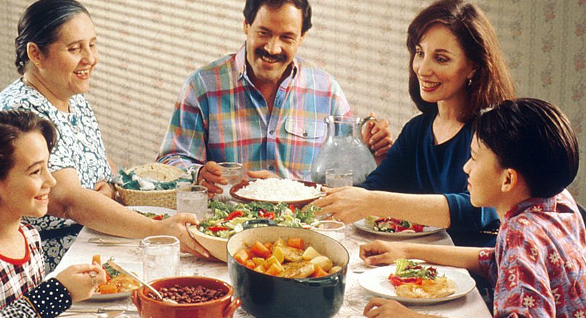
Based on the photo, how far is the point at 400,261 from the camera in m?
1.56

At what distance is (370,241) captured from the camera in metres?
1.90

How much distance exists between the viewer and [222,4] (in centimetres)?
388

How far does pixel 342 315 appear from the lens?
1.40 m

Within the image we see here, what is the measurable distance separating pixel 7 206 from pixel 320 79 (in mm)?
1738

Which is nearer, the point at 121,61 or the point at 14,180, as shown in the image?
the point at 14,180

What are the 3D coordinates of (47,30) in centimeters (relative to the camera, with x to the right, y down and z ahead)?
(-79, -42, 226)

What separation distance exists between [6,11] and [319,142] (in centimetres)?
203

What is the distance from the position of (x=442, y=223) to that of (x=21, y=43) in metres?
1.46

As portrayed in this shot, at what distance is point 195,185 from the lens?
205 cm

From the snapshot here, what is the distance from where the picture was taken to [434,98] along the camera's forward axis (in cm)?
214

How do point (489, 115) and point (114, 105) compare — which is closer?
point (489, 115)

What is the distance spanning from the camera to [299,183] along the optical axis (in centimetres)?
213

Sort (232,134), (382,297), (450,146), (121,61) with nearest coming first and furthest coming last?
(382,297)
(450,146)
(232,134)
(121,61)

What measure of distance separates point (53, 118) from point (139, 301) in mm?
1159

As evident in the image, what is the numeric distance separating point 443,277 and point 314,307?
1.21ft

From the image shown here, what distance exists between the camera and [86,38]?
2363 mm

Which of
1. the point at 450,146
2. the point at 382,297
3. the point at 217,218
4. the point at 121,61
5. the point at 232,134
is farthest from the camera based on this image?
the point at 121,61

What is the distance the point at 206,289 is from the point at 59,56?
1.28 m

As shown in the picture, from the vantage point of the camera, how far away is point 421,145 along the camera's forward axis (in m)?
2.32

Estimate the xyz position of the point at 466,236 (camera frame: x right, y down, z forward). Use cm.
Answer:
(48, 22, 199)

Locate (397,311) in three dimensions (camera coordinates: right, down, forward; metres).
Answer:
(0.19, 0.28, 1.31)

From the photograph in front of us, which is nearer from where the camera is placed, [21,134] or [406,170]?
[21,134]
